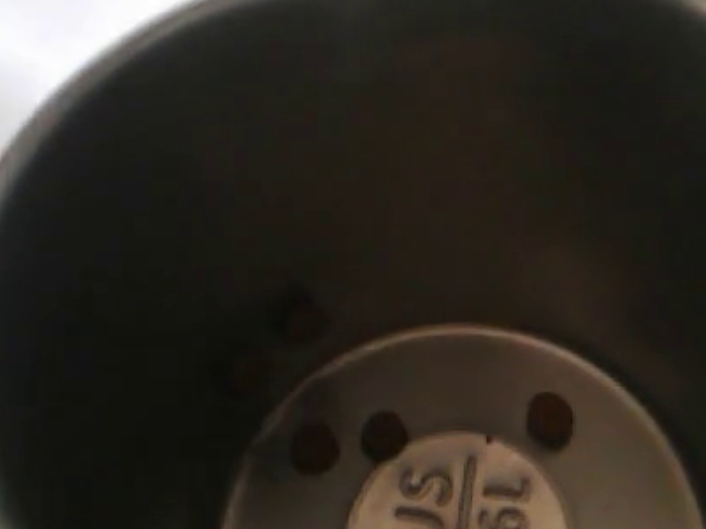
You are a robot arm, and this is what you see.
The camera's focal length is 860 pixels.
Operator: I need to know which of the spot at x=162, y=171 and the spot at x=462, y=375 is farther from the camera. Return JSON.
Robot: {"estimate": "spot at x=462, y=375"}
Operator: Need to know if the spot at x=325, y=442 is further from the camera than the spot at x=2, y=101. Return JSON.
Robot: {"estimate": false}
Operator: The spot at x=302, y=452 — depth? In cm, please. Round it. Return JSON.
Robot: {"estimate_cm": 12}
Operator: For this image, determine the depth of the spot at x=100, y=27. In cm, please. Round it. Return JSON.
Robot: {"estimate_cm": 37}
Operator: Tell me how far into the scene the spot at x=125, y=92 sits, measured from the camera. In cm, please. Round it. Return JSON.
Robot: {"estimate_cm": 9}
